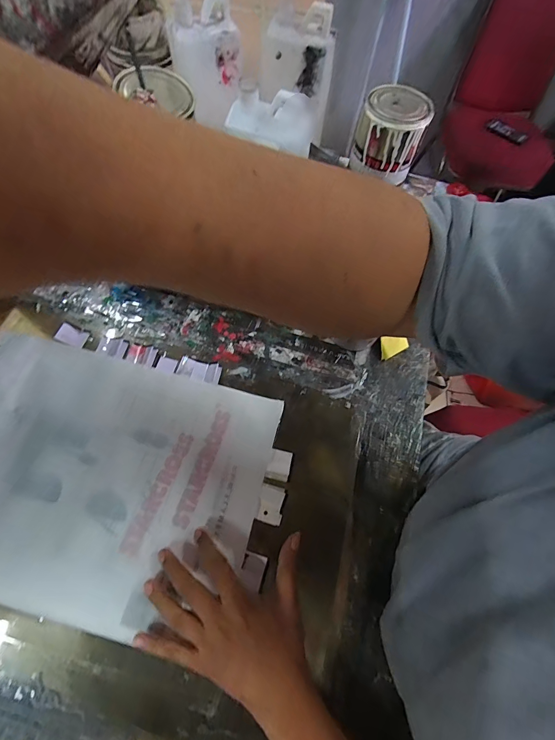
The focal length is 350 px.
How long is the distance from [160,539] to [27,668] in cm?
16.7

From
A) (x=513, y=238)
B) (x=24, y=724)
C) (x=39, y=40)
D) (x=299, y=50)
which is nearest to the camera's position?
(x=39, y=40)

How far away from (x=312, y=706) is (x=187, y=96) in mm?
742

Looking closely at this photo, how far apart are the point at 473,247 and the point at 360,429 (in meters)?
0.315

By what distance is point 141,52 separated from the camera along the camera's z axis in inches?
20.74

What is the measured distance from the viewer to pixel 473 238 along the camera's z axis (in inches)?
7.88

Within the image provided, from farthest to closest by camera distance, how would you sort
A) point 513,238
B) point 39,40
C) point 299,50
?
point 299,50 → point 513,238 → point 39,40

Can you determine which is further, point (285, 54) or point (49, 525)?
point (285, 54)

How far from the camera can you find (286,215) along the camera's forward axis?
120 millimetres

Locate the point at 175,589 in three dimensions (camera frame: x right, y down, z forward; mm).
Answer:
(-107, 230, 365)

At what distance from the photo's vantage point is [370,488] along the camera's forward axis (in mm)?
442

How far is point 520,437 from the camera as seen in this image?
0.256 metres

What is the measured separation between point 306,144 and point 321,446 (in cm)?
45.7

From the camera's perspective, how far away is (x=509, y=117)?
1494 mm

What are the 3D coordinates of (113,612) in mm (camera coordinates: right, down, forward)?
(-175, 259, 371)

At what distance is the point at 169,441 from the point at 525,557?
1.237 ft

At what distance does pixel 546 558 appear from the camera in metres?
0.219

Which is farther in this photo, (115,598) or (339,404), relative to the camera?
(339,404)

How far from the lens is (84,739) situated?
0.332 m

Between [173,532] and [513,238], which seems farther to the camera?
[173,532]

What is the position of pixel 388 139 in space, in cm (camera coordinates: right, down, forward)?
(17.8, -37.0, 55.8)

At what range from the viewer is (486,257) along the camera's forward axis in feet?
0.640

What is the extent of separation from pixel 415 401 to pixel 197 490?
32.1 centimetres
